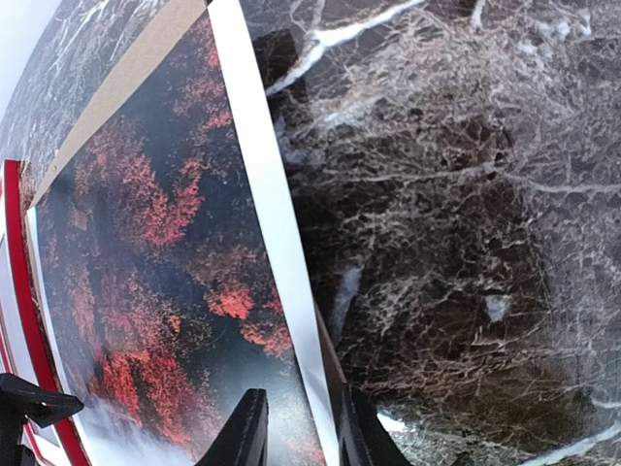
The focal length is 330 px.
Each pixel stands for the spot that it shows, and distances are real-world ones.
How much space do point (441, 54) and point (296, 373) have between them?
0.113 meters

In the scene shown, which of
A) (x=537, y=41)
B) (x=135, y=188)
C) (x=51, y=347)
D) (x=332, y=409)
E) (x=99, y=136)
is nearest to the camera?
(x=537, y=41)

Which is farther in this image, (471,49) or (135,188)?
(135,188)

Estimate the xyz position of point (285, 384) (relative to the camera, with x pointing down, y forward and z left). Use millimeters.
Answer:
(53, 110, 6)

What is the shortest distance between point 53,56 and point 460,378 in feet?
1.414

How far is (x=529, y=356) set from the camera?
0.247 feet

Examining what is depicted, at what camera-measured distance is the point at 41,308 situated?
0.875 feet

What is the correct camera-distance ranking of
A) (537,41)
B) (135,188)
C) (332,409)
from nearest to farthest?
(537,41)
(332,409)
(135,188)

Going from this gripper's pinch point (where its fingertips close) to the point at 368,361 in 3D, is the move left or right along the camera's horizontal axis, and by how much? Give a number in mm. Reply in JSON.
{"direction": "right", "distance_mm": 21}

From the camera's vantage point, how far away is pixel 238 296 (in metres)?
0.118

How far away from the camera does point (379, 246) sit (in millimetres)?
98

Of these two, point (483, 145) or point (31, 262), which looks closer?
point (483, 145)

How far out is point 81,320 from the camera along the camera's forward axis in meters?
0.201

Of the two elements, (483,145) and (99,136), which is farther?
(99,136)

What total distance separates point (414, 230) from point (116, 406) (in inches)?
8.55

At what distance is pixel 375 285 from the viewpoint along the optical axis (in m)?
0.099

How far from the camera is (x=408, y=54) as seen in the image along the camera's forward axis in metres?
0.090

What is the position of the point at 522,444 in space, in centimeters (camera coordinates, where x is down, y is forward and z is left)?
(6.6, 7.4, -6.9)

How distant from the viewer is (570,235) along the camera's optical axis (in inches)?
2.74

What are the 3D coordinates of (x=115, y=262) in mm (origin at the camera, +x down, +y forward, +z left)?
(16, 165, 103)

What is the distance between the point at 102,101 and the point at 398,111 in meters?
0.186

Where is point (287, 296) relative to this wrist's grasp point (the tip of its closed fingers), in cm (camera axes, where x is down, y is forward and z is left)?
(-3.1, 1.4, 0.5)

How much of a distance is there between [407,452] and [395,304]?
54 millimetres

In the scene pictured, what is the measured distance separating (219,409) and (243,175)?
3.90 inches

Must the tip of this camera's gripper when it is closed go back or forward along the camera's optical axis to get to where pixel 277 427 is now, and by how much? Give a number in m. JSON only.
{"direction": "forward", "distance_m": 0.019}

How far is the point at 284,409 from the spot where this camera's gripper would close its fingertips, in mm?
22

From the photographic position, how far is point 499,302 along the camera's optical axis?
80 mm
